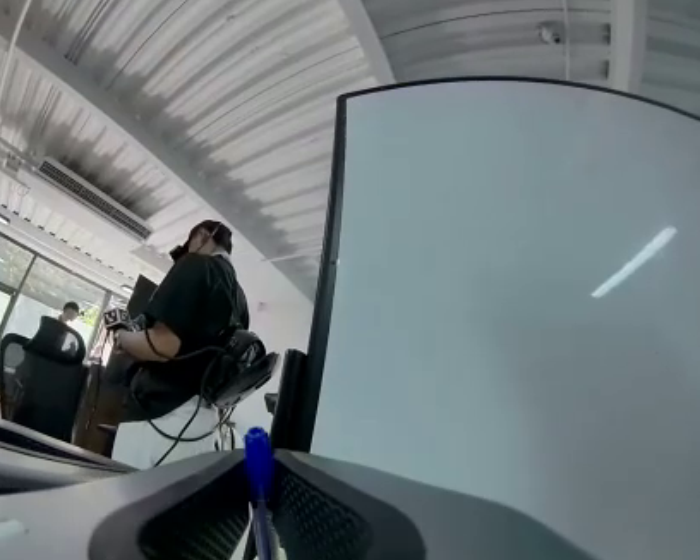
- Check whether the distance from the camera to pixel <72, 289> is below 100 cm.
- No.
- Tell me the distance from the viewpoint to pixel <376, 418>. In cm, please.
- Approx. 21.8 cm.
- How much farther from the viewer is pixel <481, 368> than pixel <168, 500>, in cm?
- Approx. 18.8 cm.
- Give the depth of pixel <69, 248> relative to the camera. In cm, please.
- Approx. 269.3 cm.
